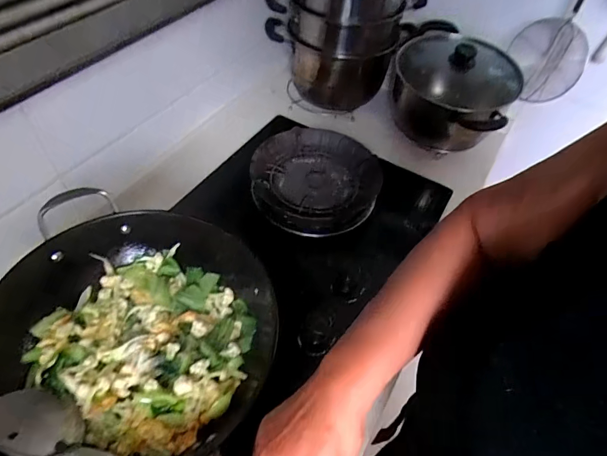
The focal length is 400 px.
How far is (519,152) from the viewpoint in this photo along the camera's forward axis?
0.877 meters

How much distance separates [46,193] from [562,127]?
38.56 inches

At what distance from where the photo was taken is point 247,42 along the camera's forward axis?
34.65 inches

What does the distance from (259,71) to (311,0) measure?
272 mm

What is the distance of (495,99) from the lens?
97.5cm

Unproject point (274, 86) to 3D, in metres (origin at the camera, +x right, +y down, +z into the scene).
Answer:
(-0.076, -0.370, 1.044)

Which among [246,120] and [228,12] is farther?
[246,120]

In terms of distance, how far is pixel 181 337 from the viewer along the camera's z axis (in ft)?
1.713

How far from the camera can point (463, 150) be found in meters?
0.875

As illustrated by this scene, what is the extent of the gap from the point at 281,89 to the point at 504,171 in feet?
1.916

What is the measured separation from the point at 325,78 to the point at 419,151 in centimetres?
27.5

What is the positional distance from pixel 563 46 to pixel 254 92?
69.1 cm

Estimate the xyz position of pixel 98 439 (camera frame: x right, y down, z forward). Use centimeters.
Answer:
(-21.9, 22.6, 42.5)

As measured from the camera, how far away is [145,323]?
519 mm

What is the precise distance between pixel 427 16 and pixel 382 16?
0.514ft

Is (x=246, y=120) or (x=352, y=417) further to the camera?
(x=246, y=120)

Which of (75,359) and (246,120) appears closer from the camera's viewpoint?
(75,359)

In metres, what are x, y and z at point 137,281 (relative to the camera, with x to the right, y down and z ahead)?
(-0.229, 0.074, 0.551)

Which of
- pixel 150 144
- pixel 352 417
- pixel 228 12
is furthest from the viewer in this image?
pixel 150 144

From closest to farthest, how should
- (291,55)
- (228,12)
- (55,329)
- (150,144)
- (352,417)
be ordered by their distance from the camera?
(352,417)
(55,329)
(228,12)
(291,55)
(150,144)

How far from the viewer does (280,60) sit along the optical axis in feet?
3.081

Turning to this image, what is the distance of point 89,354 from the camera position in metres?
0.478

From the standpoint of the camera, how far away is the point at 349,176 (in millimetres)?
822
